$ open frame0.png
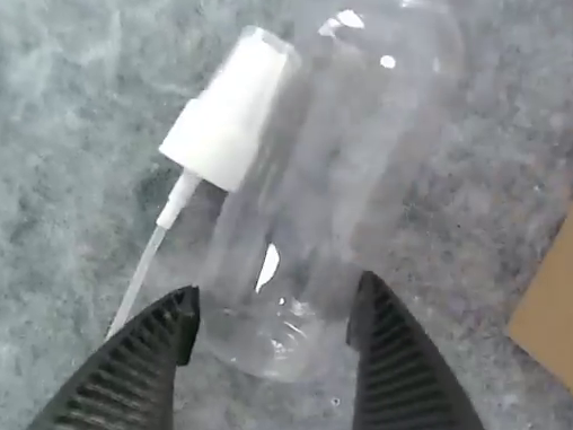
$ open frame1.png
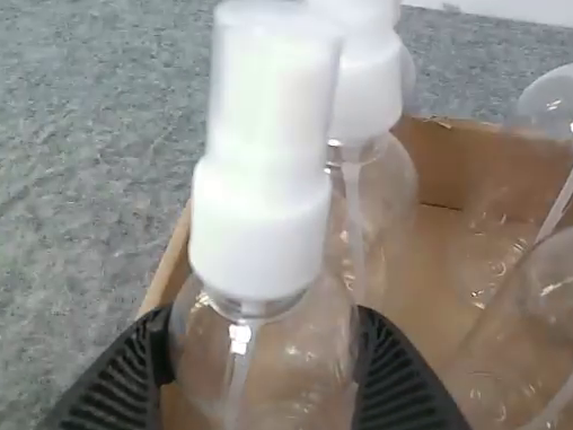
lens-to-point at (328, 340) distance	120 mm
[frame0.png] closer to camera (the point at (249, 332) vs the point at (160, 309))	the point at (160, 309)
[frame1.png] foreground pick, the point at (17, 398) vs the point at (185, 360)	the point at (185, 360)
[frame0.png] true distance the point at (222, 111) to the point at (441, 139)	64 mm
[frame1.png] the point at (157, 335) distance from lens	120 mm
